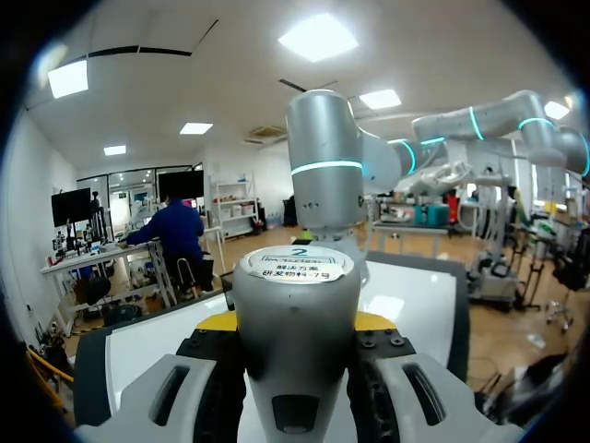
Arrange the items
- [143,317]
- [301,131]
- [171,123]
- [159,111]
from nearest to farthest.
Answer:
1. [301,131]
2. [143,317]
3. [159,111]
4. [171,123]

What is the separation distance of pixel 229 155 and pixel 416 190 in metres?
4.77

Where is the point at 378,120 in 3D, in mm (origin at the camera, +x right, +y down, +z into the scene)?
(1647, -2268, 3411)

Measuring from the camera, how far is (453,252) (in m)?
2.47

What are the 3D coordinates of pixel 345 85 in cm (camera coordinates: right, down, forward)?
(67.0, -211.8, 226.7)

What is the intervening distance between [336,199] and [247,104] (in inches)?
131.08

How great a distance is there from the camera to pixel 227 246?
4136 millimetres

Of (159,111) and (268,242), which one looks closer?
(159,111)

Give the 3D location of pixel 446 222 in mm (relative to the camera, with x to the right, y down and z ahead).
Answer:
(1284, -49, 1360)

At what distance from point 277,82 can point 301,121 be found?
2713 millimetres

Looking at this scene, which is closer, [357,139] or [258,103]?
[357,139]

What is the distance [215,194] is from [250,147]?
1.73m

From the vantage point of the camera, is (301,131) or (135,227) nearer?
(301,131)

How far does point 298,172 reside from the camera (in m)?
0.24

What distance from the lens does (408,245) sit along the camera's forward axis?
3.11 metres

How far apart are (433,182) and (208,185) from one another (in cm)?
487.2

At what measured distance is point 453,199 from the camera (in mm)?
3083

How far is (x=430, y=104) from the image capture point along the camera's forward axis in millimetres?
2447

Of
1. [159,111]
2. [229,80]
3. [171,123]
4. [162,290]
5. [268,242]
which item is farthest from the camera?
[268,242]

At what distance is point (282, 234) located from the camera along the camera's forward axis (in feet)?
16.43

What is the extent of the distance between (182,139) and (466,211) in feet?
21.69

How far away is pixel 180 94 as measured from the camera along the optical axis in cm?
188.3

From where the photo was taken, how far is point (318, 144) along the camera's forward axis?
221 mm
